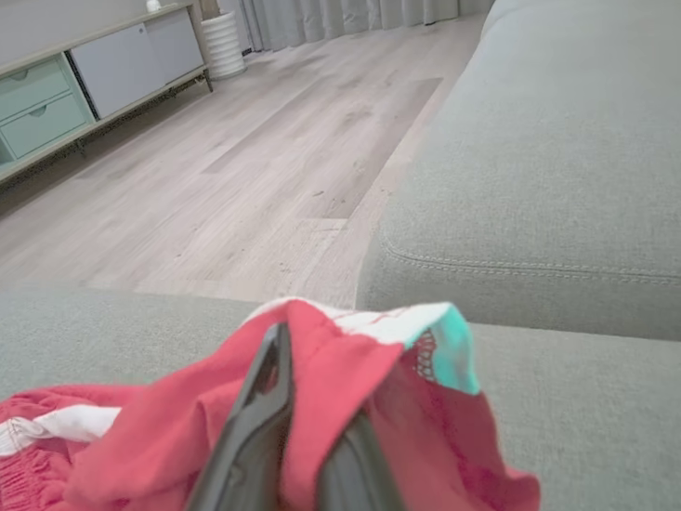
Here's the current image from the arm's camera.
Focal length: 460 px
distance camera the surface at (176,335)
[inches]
Somewhere near 13.5 inches.

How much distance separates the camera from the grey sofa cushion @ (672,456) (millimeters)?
Depth: 204 millimeters.

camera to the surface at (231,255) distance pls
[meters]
Roughly 1.176 meters from the viewpoint.

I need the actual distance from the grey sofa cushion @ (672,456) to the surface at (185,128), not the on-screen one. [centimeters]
The distance is about 239.7 centimeters.

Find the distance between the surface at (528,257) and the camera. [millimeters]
Looks like 408 millimeters.

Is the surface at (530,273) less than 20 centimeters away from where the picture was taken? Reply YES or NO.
NO

